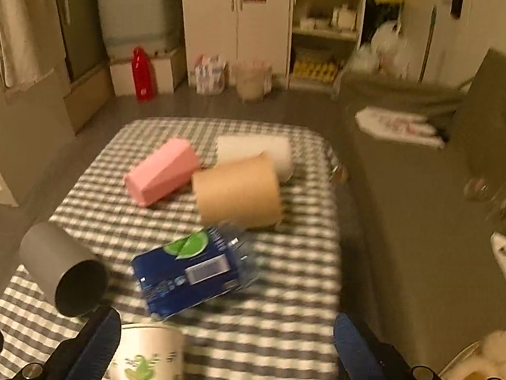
Input: For this image, determine the depth of the pink cup seen at x=170, y=166. (Unit: centimeters) Leave out the unit.
Output: 38.0
Input: Out of the brown paper cup seen at x=240, y=192 and the white paper cup seen at x=146, y=367, which one is the farther away?
Output: brown paper cup
Input: Before the grasp: does the brown paper cup seen at x=240, y=192 fit within a 4.5 centimetres grip aperture?
Output: no
